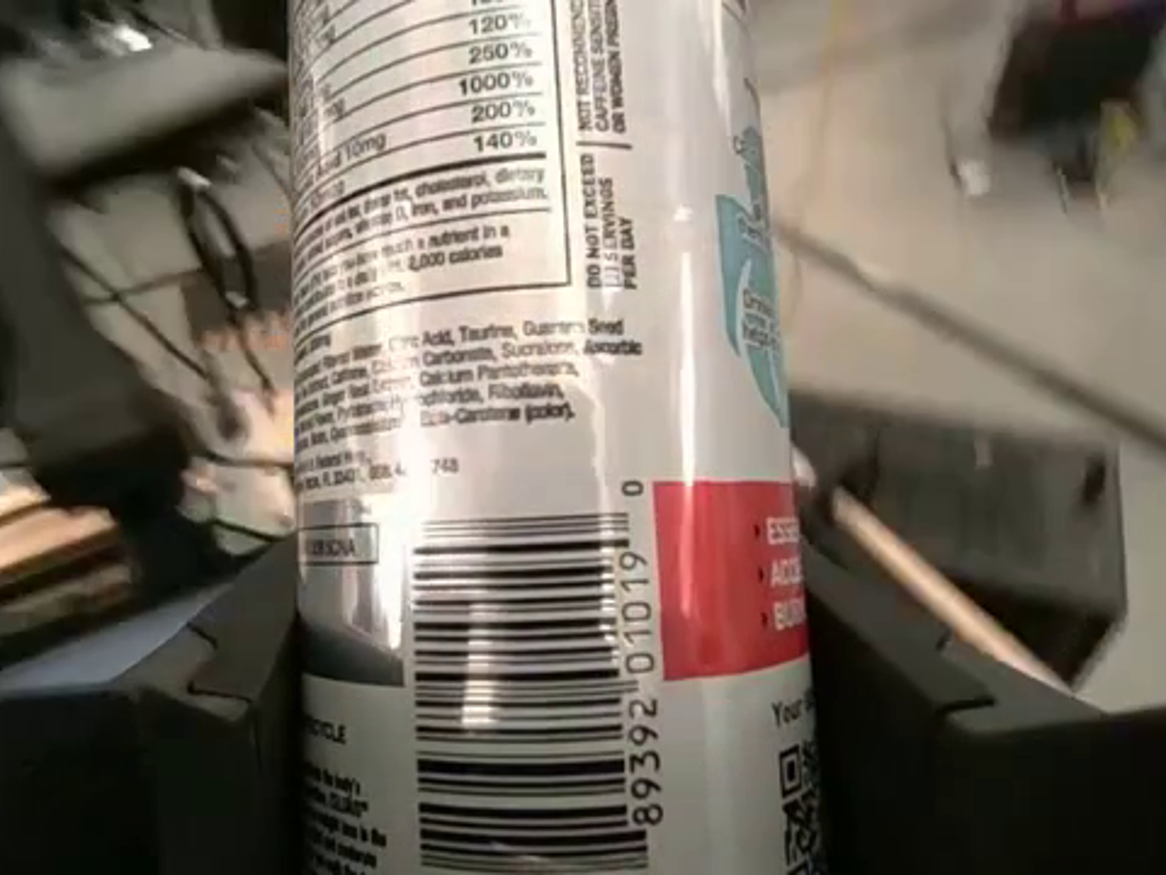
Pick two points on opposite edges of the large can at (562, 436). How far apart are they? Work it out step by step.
Real span ≈ 5.3 cm
Endpoints: (296, 443), (784, 431)
Span in the image = √((784 - 296)² + (443 - 431)²) = 488 px
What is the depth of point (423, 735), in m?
0.07
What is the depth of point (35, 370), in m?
0.43
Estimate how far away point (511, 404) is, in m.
0.07
